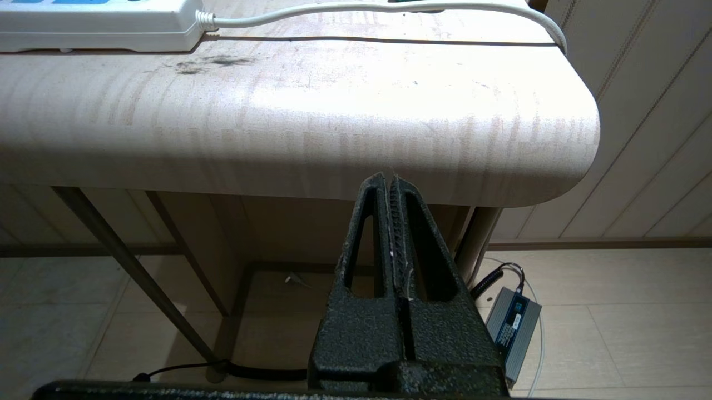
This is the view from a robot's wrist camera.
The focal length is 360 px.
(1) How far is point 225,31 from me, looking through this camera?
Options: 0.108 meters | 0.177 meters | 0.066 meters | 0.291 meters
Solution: 0.291 meters
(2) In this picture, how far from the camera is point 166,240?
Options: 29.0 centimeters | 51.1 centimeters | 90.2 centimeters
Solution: 90.2 centimeters
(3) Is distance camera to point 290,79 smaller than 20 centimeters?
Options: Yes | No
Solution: No
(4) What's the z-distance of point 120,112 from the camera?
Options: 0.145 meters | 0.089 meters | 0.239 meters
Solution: 0.239 meters
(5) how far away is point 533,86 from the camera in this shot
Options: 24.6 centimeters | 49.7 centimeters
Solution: 24.6 centimeters
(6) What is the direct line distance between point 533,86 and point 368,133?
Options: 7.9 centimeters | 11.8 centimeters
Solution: 11.8 centimeters
